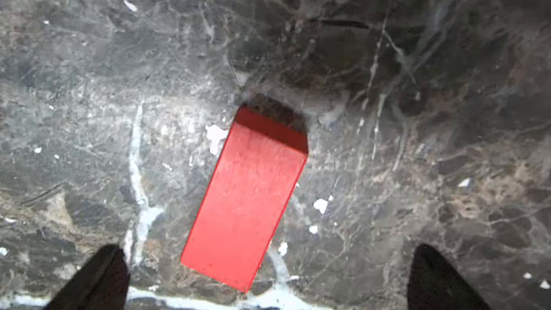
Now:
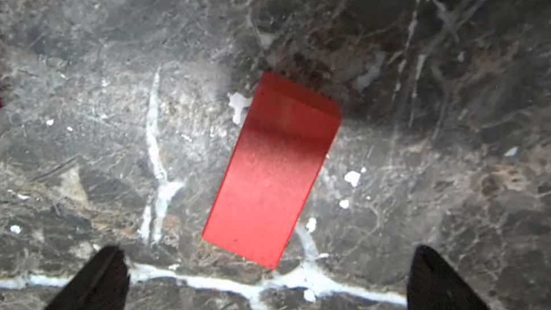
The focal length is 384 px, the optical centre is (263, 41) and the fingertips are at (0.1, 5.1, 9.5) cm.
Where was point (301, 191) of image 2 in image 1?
[273, 217]
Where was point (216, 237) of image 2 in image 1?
[193, 260]
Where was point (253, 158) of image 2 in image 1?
[227, 187]
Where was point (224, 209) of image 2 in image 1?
[201, 234]
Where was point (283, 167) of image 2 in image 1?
[255, 195]
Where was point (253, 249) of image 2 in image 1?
[227, 272]
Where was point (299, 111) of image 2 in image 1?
[271, 144]
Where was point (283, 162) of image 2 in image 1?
[256, 191]
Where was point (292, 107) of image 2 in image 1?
[265, 140]
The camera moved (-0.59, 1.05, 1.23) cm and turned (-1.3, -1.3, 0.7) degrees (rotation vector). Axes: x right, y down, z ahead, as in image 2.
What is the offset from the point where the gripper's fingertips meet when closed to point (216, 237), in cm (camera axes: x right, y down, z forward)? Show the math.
In image 1: (193, 260)
Lens distortion: small, but non-square pixels can throw off triangulation
Estimated depth ≈ 13.9 cm
Right of the camera ≈ -1.7 cm
Down from the camera ≈ 6.6 cm
Offset = (right, down, depth) - fingertips = (-1.7, 6.6, 13.9) - (0.1, 5.1, 9.5) = (-1.8, 1.5, 4.4) cm
Between the fingers? no
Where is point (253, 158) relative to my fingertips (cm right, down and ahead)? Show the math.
In image 1: (227, 187)
Lens distortion: small, but non-square pixels can throw off triangulation
Estimated depth ≈ 13.0 cm
Right of the camera ≈ -0.3 cm
Down from the camera ≈ 3.7 cm
Offset = (right, down, depth) - fingertips = (-0.3, 3.7, 13.0) - (0.1, 5.1, 9.5) = (-0.4, -1.4, 3.5) cm
Between the fingers? no
